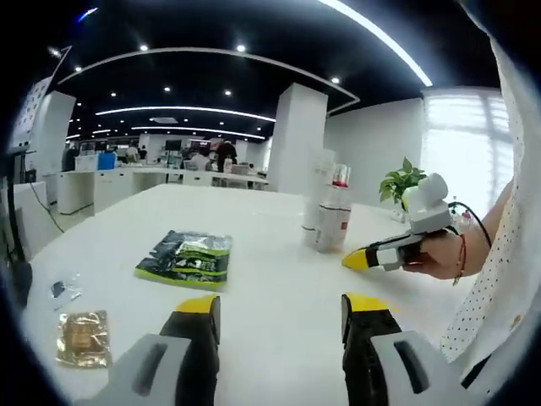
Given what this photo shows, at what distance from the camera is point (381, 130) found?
7.575ft

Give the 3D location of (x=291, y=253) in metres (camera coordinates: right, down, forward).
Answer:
(0.022, 0.066, 0.301)

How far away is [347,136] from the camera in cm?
304.3

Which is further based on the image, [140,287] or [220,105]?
[220,105]

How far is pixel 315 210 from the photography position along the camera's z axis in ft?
1.068

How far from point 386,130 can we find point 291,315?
3026 mm

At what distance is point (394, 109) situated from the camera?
2018 millimetres

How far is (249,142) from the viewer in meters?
5.292

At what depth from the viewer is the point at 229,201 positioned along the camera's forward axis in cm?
64.5

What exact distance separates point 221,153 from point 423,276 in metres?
3.817

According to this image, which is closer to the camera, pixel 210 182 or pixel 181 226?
pixel 181 226

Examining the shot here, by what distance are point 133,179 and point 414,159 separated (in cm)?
393.6

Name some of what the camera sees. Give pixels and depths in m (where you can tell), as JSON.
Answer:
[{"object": "potted plant", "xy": [401, 182], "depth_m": 0.846}, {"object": "small sachet", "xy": [83, 337]}]

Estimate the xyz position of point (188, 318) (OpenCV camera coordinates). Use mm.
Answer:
(-48, 55, 74)

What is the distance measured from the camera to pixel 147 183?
2.408 meters

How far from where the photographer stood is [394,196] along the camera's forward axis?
3.069 ft

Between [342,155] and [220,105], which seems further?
[220,105]

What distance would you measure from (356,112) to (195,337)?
3.712 meters
